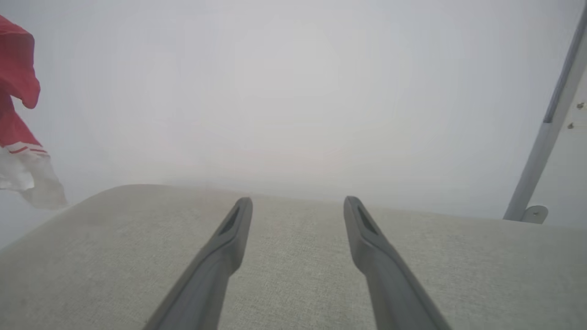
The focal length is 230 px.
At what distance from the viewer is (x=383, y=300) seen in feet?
0.213

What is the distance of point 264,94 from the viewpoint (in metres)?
0.501

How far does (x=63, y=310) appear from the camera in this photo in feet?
0.875

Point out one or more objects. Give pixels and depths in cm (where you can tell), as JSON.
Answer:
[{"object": "grey metal post", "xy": [545, 124], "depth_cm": 39.3}, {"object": "garment", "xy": [13, 117]}]

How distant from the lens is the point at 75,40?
0.561m

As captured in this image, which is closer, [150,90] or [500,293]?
[500,293]

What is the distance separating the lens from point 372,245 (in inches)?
3.12

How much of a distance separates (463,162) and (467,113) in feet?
0.324

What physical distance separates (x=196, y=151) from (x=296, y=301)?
0.511 m

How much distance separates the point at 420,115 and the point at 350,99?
136mm

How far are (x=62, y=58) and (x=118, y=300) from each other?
2.291 ft

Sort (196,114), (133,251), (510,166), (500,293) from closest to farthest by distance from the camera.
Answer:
(500,293), (133,251), (510,166), (196,114)

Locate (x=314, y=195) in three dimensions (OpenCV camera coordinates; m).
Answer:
(0.057, 0.083, 0.574)

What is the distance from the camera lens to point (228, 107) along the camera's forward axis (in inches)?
21.30

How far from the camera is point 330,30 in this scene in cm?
40.9

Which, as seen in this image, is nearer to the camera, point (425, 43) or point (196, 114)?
point (425, 43)

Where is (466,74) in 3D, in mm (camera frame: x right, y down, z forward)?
(298, -151, 377)

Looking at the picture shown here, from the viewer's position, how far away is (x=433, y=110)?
41.7 centimetres
